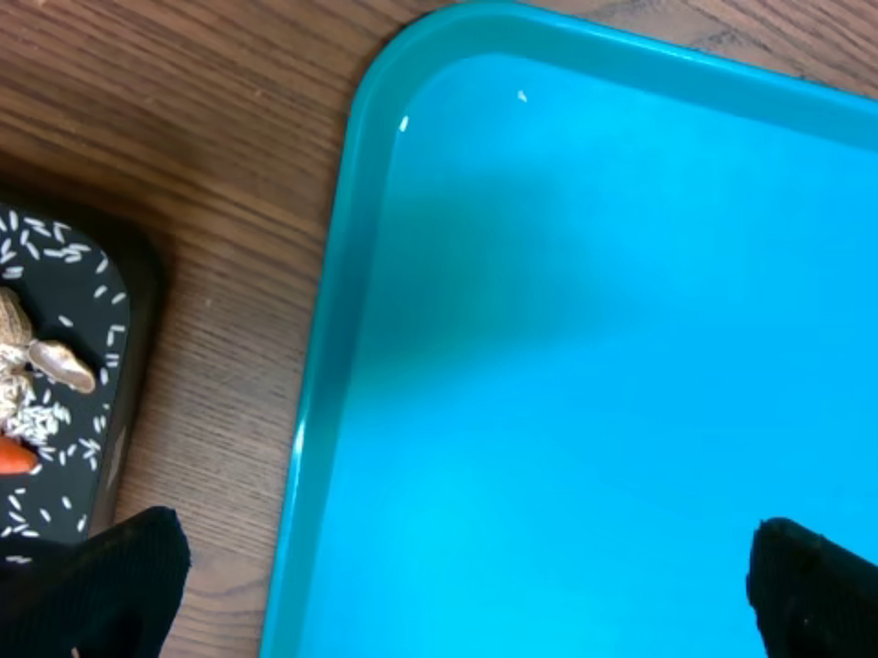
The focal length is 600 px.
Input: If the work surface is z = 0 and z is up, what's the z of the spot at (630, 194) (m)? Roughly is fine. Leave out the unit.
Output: 0.00
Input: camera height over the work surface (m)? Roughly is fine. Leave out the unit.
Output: 0.22
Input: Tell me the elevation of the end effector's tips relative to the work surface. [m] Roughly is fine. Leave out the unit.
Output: 0.14
